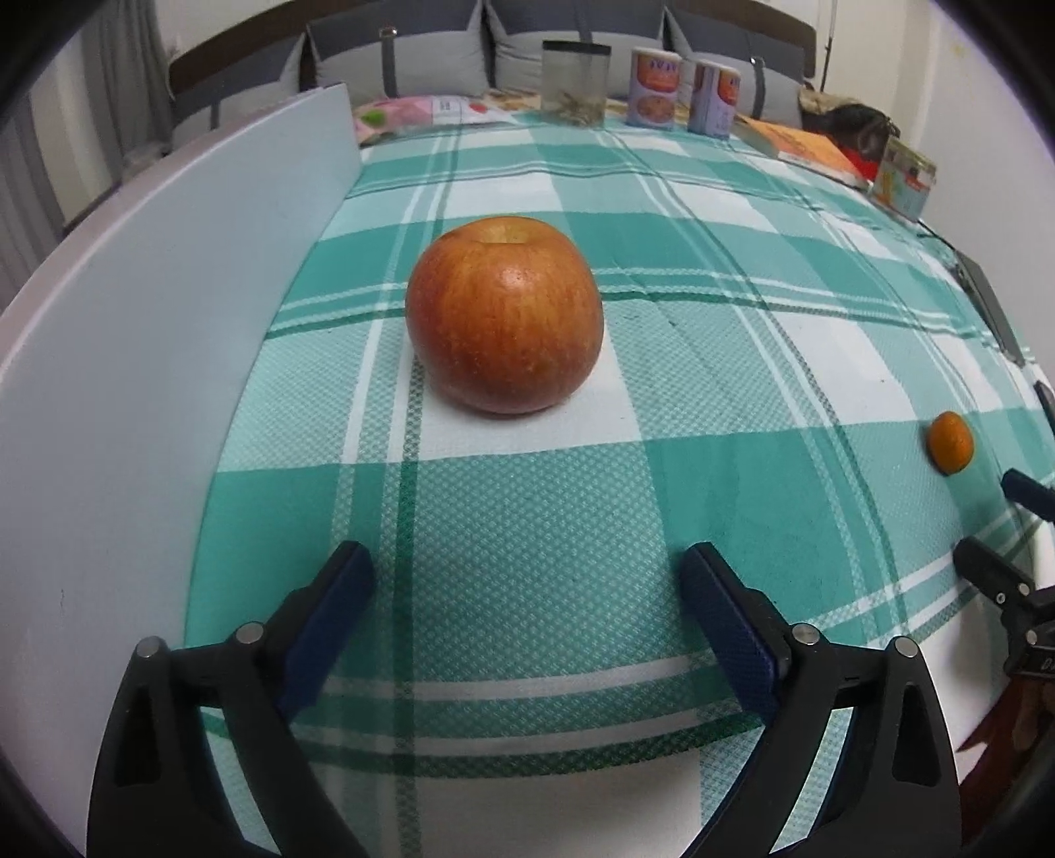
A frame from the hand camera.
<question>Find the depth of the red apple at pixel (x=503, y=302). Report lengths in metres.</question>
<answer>0.106 metres</answer>
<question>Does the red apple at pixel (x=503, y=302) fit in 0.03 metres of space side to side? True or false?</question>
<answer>false</answer>
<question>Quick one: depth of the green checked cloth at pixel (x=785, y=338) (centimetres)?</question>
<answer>16.8 centimetres</answer>
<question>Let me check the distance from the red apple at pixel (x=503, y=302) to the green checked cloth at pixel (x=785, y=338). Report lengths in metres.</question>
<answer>0.150 metres</answer>
